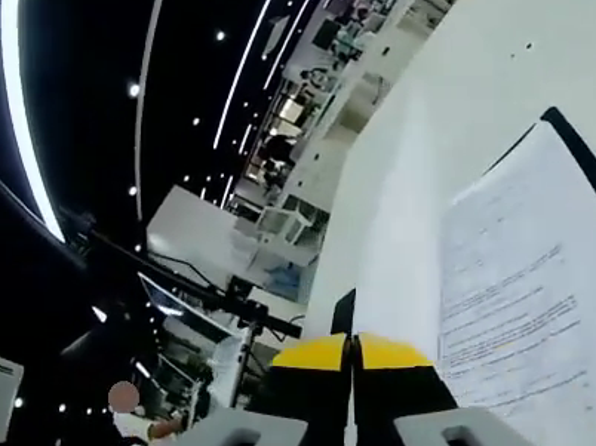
Quick one: the spot at (442, 289) or the spot at (412, 154), which is farther out from the camera?
spot at (412, 154)
Tell me the distance from the camera to the spot at (384, 254). In inches, please. Leave out the unit.
18.7
Which of the two, the spot at (291, 225) or the spot at (568, 51), is further from the camera?
spot at (291, 225)
From this vantage point, how far off is the spot at (478, 303) (inches)? Leave out the unit.
9.0
Need depth of the spot at (401, 263) from the camera. In inches, please. Leave out the unit.
16.1
How far is the spot at (291, 225) to the spot at (442, 289) (inches)? Leave out the unit.
125.3
